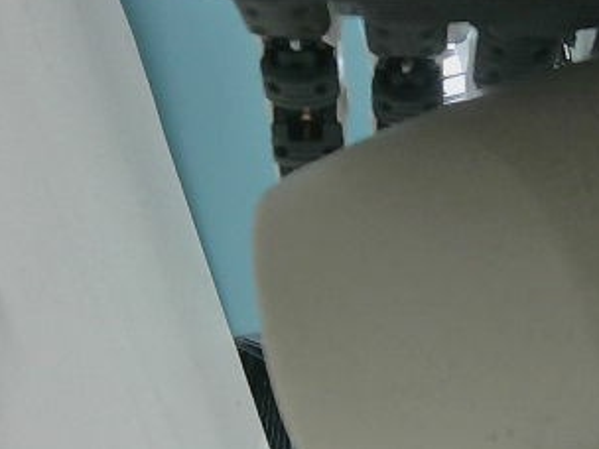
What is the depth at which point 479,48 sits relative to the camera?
0.134 metres

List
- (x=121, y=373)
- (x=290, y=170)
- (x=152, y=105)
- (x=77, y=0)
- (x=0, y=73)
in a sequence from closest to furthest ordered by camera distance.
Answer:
(x=290, y=170), (x=0, y=73), (x=121, y=373), (x=77, y=0), (x=152, y=105)

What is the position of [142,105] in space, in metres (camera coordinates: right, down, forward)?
(-0.081, -0.062, 0.490)

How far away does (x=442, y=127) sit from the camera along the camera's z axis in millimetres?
122

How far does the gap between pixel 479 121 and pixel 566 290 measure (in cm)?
2.6

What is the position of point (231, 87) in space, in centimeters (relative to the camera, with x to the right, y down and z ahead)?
(-3.6, -7.4, 50.4)

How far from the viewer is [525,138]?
0.114 m

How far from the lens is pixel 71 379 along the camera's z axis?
33.7cm

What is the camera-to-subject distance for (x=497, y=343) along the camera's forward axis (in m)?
0.110

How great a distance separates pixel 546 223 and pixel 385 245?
21mm

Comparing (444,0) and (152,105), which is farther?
(152,105)

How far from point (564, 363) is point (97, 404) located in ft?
0.890

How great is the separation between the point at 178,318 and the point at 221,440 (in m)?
0.070

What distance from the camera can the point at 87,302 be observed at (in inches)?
14.40

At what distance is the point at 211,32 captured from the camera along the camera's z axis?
498 millimetres

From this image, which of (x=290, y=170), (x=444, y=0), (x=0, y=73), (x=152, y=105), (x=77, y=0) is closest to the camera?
(x=444, y=0)

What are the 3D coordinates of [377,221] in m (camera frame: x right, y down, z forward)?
(0.010, 0.000, 0.120)

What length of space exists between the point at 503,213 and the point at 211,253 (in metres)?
0.429

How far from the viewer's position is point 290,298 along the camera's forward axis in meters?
0.125

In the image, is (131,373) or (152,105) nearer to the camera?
(131,373)

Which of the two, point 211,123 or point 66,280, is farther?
point 211,123

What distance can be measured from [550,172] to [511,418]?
0.031 metres

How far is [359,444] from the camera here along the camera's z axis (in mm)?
124
